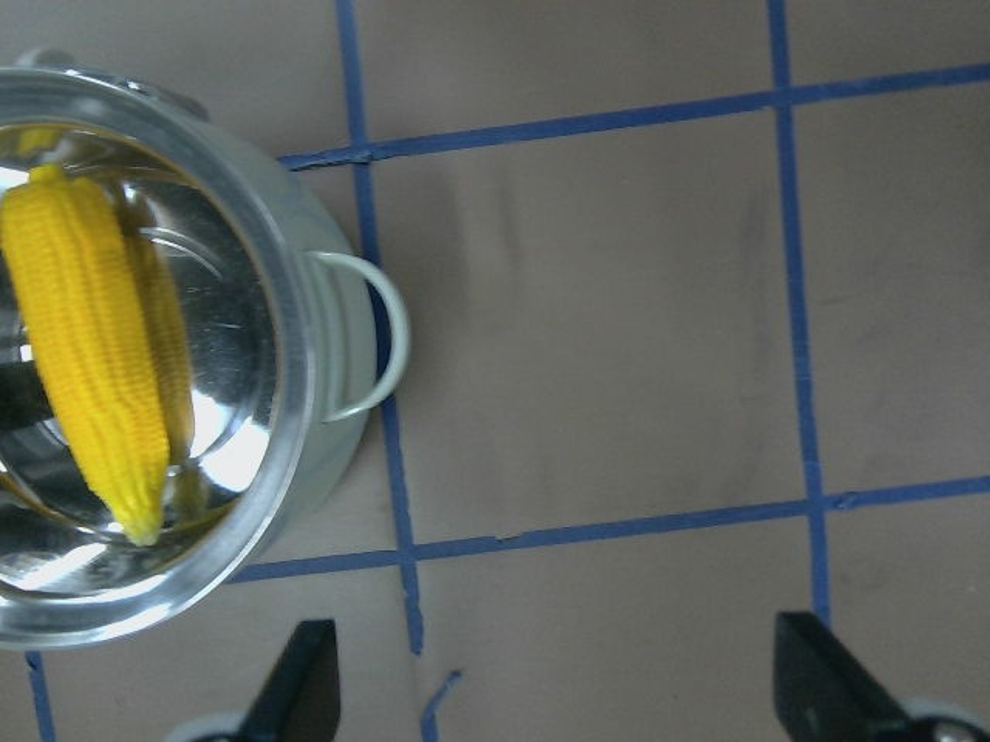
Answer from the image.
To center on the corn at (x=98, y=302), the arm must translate left.
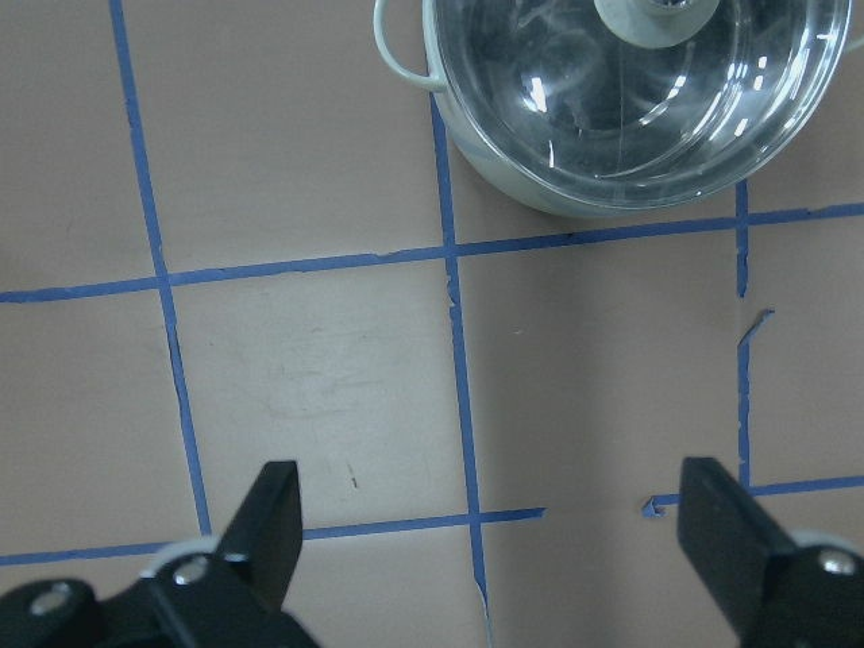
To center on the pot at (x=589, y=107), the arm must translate right.
